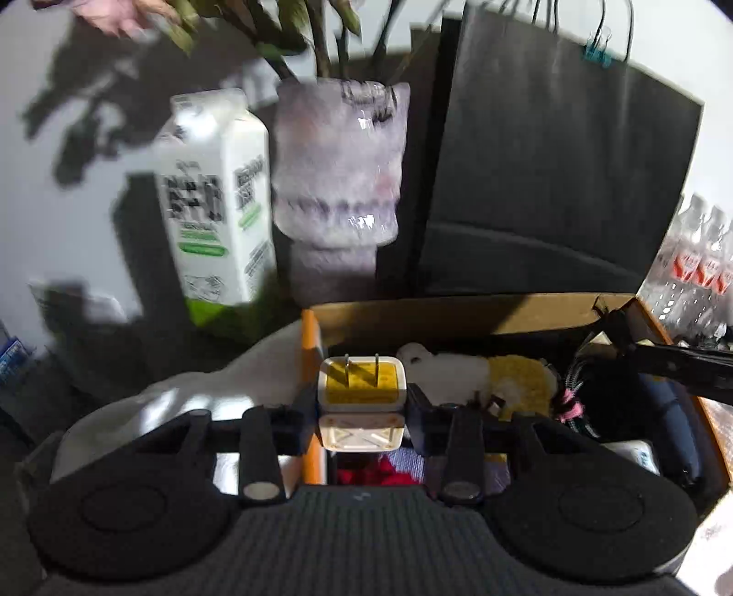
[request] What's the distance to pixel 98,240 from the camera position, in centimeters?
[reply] Roughly 48.2 cm.
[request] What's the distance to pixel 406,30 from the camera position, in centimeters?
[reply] Roughly 25.6 cm.
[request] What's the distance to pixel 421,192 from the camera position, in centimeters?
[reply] Roughly 29.4 cm.
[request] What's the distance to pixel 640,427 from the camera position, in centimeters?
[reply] Roughly 18.8 cm.
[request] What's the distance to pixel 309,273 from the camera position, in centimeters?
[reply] Roughly 33.8 cm.
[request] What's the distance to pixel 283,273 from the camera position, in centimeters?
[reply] Roughly 35.9 cm.
